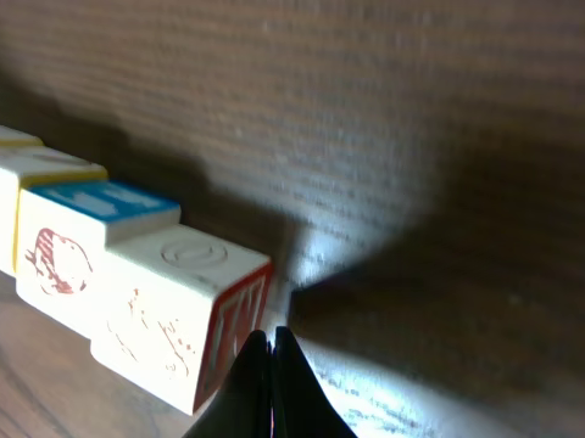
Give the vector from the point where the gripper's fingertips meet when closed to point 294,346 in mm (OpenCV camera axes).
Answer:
(8, -8, -12)

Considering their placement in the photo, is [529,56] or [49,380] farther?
[49,380]

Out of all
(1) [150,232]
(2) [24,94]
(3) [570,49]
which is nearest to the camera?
(3) [570,49]

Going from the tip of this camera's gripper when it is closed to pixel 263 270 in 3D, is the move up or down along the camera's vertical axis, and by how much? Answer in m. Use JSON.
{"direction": "up", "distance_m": 0.021}

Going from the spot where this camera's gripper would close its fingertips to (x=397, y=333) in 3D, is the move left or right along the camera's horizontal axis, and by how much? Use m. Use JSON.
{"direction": "right", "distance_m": 0.032}

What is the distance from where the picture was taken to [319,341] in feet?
0.342

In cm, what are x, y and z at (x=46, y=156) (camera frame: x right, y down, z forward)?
(-7.7, -2.0, 11.8)

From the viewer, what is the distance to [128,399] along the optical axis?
0.136 metres

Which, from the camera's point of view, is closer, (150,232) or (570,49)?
(570,49)

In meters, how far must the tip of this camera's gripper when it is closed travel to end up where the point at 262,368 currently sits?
0.022

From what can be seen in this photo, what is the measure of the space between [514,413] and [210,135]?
0.098m

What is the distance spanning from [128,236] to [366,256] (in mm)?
58

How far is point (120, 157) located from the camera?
12.0 cm

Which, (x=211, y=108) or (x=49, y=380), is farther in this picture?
(x=49, y=380)

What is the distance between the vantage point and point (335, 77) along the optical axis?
0.092 metres

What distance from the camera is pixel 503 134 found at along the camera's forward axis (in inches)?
3.23

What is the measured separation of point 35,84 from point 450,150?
0.134m

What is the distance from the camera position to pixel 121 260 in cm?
8.6

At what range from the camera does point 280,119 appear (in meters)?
0.099

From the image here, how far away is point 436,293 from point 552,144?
0.038 meters

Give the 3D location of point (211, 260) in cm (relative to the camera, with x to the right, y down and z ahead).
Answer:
(-2.0, 1.0, 9.5)

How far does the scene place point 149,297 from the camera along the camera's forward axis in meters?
0.084

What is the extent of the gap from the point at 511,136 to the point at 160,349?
3.35 inches

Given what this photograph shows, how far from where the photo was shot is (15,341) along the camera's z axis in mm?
157

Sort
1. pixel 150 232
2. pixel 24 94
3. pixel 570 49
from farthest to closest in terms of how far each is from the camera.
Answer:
pixel 24 94, pixel 150 232, pixel 570 49

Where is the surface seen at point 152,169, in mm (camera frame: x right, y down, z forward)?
(-42, -15, 116)

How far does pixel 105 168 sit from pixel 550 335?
0.413 feet
